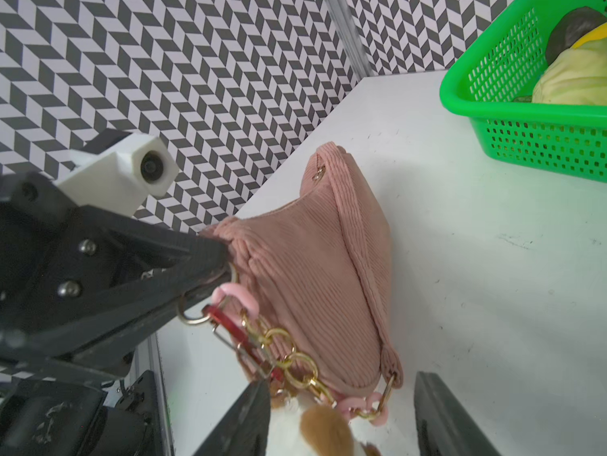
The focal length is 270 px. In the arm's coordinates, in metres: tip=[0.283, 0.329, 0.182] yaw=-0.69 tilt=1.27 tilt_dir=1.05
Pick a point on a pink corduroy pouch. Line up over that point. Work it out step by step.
Pink corduroy pouch: pixel (331, 311)
Where the gripper would land: (430, 452)
Offset right in the image ≈ -0.021 m
Offset up in the image ≈ 0.055 m
Image right, in the arm's axes = (cos(yaw), sin(yaw)) = (cos(-0.69), sin(-0.69)) = (0.771, -0.637)
Image up, in the arm's axes = (-sin(yaw), cos(yaw)) = (0.637, 0.771)
Move = offset right · image right + offset up · image up = -0.021 · (0.771, -0.637) + 0.055 · (0.637, 0.771) = (0.019, 0.056) m
Goal = tip + move = (0.283, 0.329) + (0.019, 0.056) = (0.302, 0.385) m
Length of the move = √(0.019² + 0.056²) = 0.059 m
Already lined up (within 0.02 m)? 0.059 ≥ 0.02, so no
